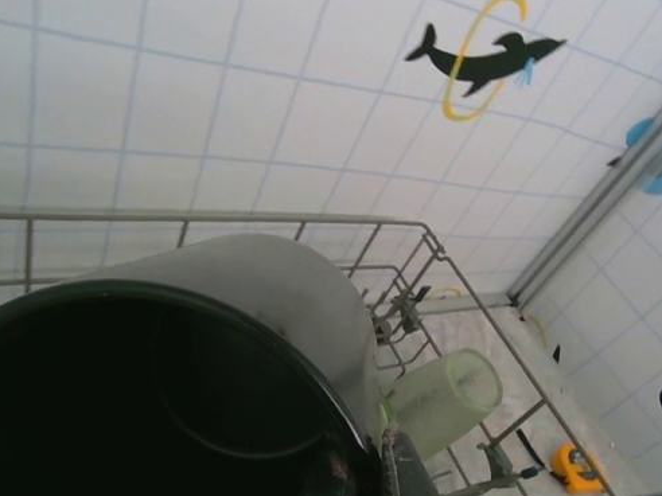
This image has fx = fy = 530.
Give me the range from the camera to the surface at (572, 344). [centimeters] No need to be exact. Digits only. 81
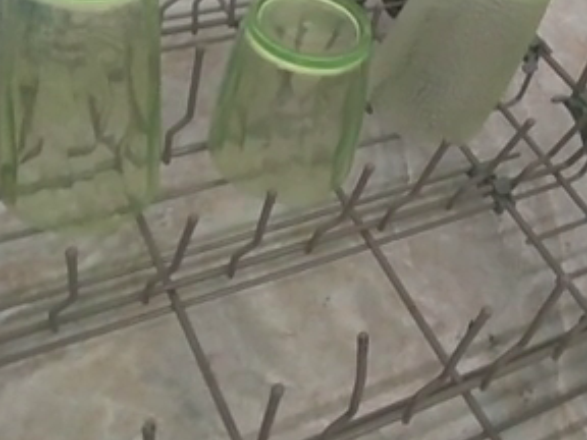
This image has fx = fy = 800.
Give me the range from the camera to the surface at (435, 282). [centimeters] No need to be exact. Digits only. 46
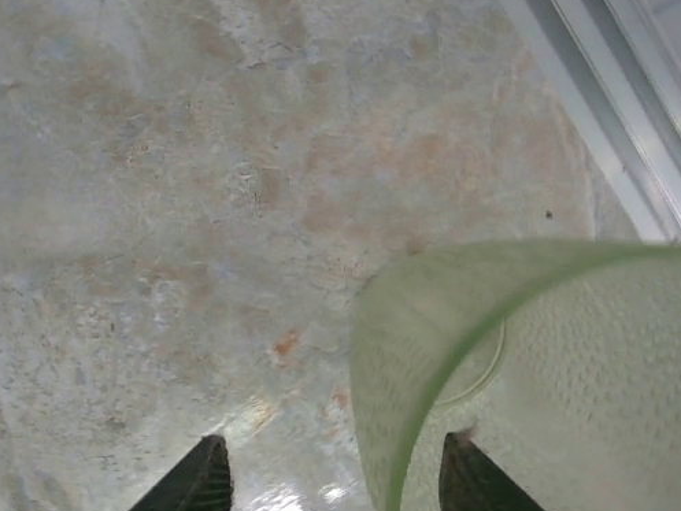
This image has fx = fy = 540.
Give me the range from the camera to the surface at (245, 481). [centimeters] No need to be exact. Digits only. 19
